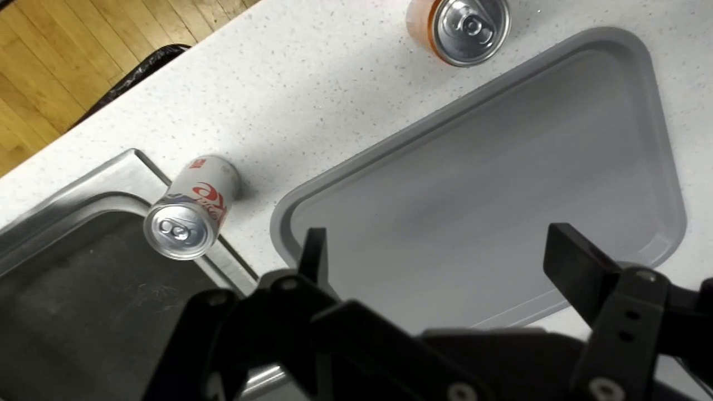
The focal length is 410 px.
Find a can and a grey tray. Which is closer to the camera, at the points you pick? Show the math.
Can: at (184, 219), depth ≈ 32.4 cm
Grey tray: at (543, 152), depth ≈ 42.8 cm
Depths: 32.4 < 42.8
Closer: can
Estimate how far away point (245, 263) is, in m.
0.47
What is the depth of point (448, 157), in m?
0.42
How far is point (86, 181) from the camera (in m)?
0.41
